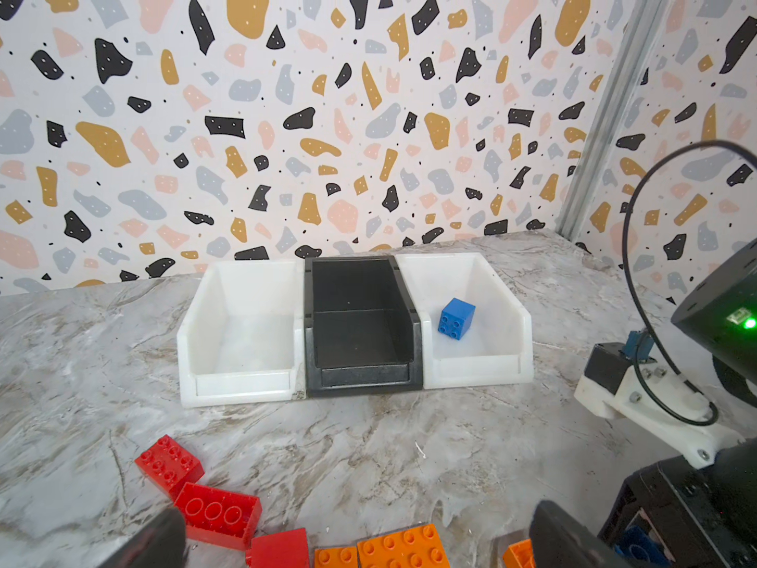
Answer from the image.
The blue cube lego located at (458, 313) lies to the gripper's right.
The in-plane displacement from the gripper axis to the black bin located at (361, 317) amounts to 13 mm to the right and 119 mm down.
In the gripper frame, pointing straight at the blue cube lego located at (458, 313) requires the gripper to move down.
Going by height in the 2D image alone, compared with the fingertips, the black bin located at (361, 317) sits higher.
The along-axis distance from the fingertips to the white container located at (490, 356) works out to 259 mm.
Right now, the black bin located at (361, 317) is 404 mm from the gripper tips.
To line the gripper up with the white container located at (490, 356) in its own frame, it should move 147 mm to the right and 104 mm down.
